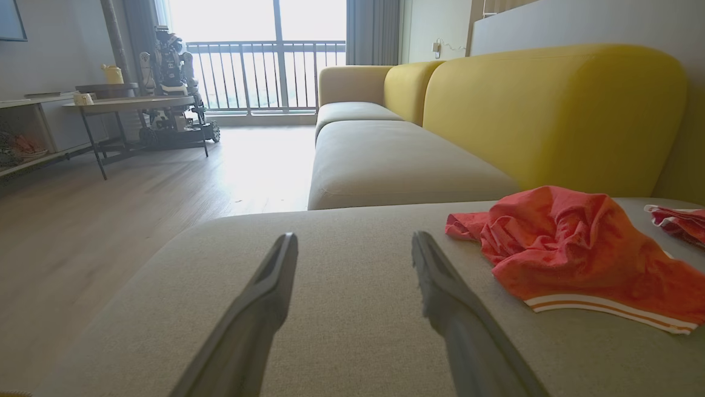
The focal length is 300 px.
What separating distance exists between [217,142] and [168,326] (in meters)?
2.75

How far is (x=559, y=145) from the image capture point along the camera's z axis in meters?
0.73

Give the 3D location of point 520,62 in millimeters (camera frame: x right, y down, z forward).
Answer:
(513, -417, 890)

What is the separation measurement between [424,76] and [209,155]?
1.73 metres

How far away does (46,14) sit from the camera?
2018 millimetres

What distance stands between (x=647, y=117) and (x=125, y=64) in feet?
11.72

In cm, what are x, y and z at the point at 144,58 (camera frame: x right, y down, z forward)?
(-168.7, -113.5, 232.9)

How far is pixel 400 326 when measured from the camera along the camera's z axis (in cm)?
29.1

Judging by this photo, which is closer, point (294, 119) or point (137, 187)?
point (137, 187)

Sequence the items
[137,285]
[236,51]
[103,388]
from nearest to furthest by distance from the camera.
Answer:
[103,388] < [137,285] < [236,51]

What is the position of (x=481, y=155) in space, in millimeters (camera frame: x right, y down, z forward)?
(459, -154, 1060)

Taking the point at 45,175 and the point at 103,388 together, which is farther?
the point at 45,175

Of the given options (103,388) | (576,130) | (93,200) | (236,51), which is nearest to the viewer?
(103,388)

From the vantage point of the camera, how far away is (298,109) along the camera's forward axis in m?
3.71

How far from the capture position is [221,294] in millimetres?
342

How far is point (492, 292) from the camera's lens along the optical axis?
1.072 feet

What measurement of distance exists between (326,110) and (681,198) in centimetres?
198.0

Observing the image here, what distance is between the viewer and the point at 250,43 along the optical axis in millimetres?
3382

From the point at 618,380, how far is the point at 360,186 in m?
0.59

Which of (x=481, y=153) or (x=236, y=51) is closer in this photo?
(x=481, y=153)

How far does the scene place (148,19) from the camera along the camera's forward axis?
2928 mm

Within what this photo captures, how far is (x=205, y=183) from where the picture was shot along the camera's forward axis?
5.844ft

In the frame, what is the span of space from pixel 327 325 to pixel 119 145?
9.366 ft
